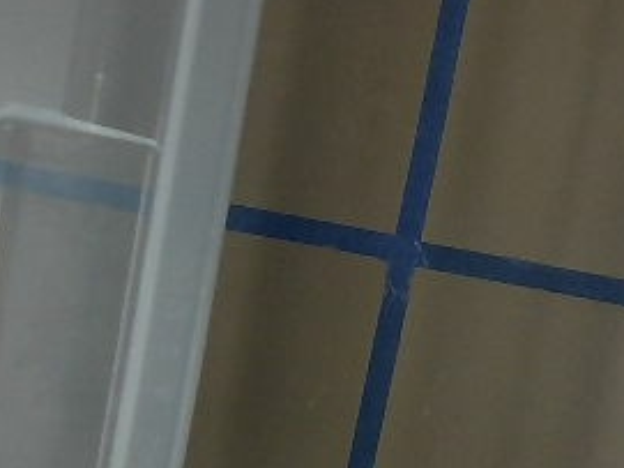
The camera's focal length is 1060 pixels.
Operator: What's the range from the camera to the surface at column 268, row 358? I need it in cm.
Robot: around 41.3 cm
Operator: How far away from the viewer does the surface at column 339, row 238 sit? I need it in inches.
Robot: around 15.9 in
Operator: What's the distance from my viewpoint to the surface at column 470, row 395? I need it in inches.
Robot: around 16.3 in
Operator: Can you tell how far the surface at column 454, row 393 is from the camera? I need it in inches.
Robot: around 16.3 in
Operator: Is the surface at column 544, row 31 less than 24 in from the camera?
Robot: yes
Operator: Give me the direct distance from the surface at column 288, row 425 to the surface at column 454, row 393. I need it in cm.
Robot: around 6.6 cm
